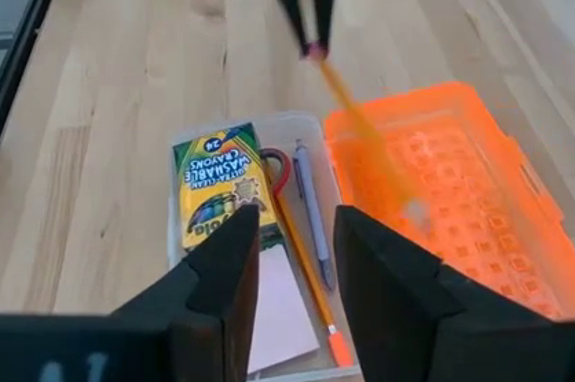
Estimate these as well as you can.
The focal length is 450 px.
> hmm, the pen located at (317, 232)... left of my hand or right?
Right.
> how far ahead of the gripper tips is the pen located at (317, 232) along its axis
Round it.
8 inches.
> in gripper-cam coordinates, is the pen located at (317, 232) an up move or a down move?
Down.
